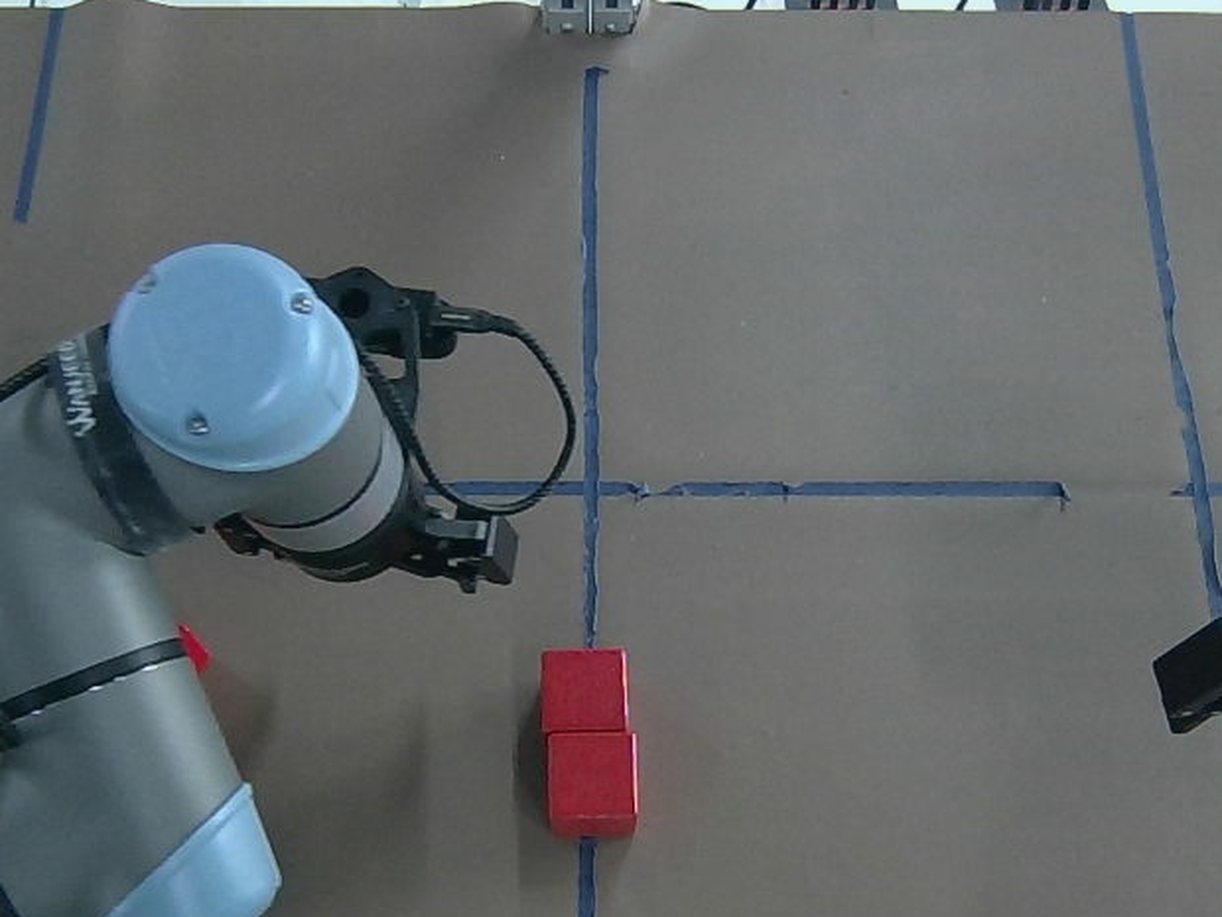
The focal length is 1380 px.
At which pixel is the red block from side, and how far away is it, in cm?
(592, 775), 77.9 cm
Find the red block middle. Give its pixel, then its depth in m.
(582, 687), 0.795 m
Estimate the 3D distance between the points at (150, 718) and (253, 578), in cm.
39.0
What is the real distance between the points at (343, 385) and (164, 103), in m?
0.633
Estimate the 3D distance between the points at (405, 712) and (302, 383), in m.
0.400
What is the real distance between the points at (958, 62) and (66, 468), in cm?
79.8
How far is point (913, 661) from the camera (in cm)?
85.5
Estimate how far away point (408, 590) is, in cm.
87.0
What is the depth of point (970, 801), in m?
0.823
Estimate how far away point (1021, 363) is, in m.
0.934
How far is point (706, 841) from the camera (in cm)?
81.7
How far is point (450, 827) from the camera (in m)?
0.819
